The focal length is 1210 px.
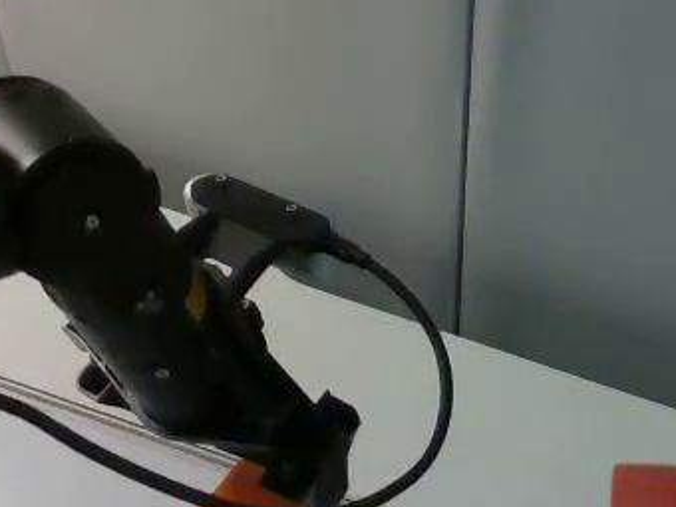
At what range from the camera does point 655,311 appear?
0.814 metres

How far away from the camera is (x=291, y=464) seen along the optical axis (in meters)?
0.552

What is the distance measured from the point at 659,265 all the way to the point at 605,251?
37 millimetres

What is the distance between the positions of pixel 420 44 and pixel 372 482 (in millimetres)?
274

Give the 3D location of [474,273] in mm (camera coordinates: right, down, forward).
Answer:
(98, 14, 876)

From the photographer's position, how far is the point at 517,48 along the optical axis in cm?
73.2

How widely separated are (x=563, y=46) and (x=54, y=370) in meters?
0.391

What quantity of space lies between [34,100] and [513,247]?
0.454 metres

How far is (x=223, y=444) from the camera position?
0.550 m

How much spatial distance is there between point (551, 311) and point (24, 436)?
0.366m

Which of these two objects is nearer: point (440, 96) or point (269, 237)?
point (269, 237)

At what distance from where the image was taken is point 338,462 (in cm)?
56.6

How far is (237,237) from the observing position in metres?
0.532

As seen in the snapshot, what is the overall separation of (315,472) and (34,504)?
257mm

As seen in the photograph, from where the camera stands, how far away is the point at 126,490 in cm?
74.3

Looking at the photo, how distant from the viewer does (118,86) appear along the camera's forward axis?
93.9 cm

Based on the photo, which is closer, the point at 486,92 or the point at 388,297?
the point at 486,92

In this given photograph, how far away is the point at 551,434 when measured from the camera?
0.771 m

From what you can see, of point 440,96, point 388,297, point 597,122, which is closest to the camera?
point 597,122

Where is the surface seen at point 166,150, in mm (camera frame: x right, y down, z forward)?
(-130, -78, 959)

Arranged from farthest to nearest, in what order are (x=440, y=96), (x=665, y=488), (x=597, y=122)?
(x=440, y=96) → (x=597, y=122) → (x=665, y=488)

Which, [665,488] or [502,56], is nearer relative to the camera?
[665,488]

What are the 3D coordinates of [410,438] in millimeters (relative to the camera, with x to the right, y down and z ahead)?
(46, 119, 773)
